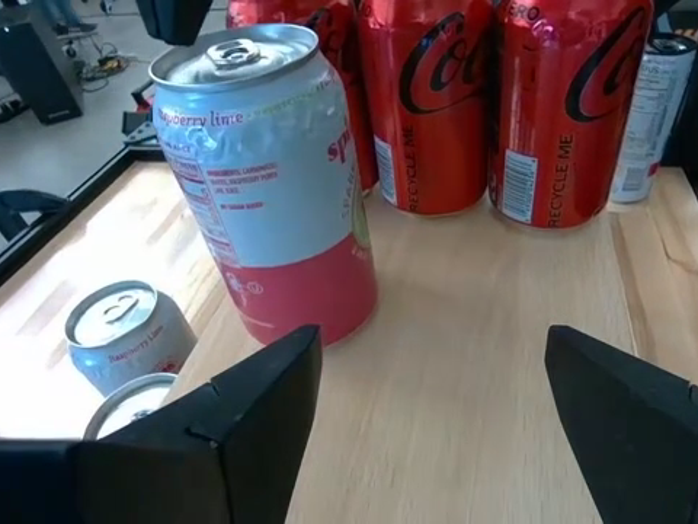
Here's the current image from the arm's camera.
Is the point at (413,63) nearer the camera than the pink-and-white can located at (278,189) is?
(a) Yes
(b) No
b
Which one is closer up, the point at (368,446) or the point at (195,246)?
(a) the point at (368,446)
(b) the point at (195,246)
a
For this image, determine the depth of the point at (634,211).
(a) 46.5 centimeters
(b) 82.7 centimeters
a
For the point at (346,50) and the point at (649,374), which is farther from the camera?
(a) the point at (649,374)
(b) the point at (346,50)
b
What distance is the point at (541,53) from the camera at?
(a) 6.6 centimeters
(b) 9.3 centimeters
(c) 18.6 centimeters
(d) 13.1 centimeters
c
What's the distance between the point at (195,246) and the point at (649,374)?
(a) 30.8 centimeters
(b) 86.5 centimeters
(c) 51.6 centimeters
c
